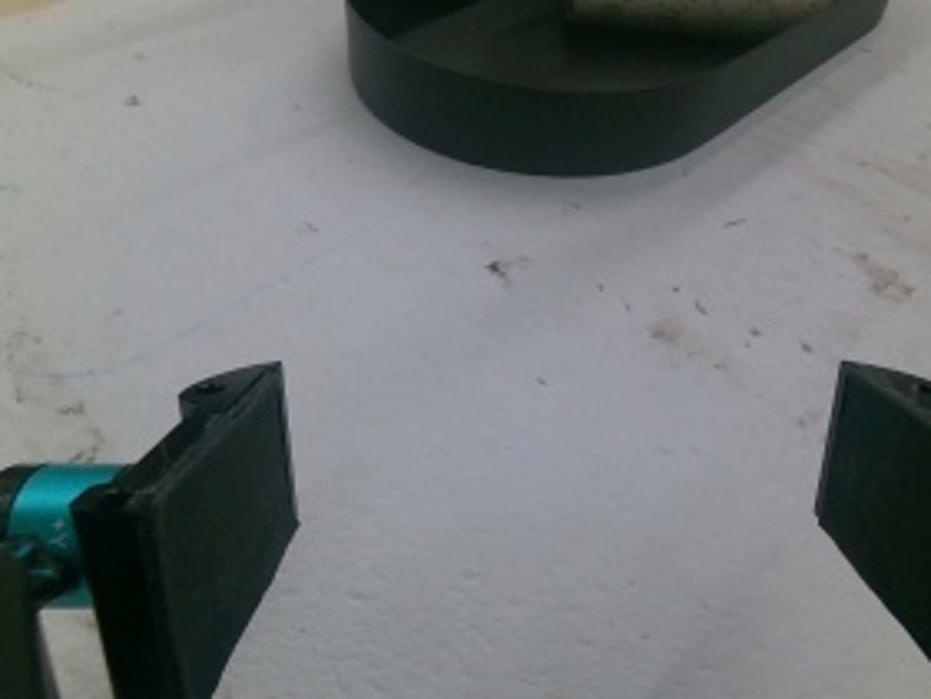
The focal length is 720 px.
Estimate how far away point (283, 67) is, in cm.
27.8
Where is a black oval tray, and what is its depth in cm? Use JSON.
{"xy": [535, 94], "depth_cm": 21.8}
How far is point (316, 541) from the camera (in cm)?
15.1
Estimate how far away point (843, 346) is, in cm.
19.8
